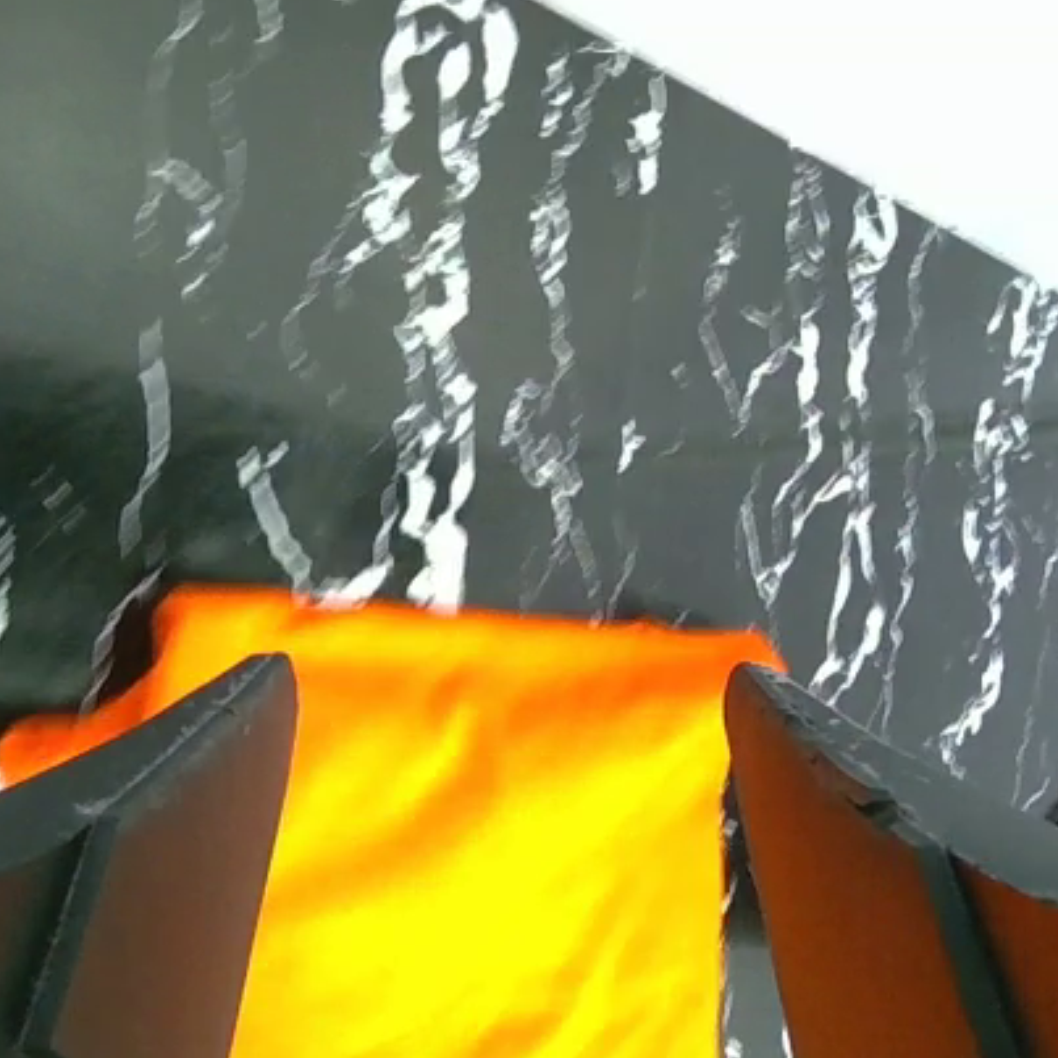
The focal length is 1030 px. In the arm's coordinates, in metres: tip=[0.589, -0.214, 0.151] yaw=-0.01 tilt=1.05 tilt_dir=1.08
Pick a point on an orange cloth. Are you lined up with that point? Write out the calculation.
Orange cloth: pixel (481, 985)
Spot straight below the gripper: (202, 638)
Gap right in the image ≈ 0.076 m
Gap up in the image ≈ -0.096 m
Image right, in the arm's axes = (cos(yaw), sin(yaw)) = (cos(-0.01), sin(-0.01)) = (1.000, -0.010)
Image up, in the arm's axes = (-sin(yaw), cos(yaw)) = (0.010, 1.000)
Move = gap right × image right + gap up × image up = 0.076 × (1.000, -0.010) + (-0.096) × (0.010, 1.000) = (0.075, -0.097) m
Target = tip + move = (0.589, -0.214) + (0.075, -0.097) = (0.664, -0.311) m
Length of the move = √(0.075² + (-0.097)²) = 0.123 m
Lined up (within 0.02 m)? 0.123 ≥ 0.02, so no
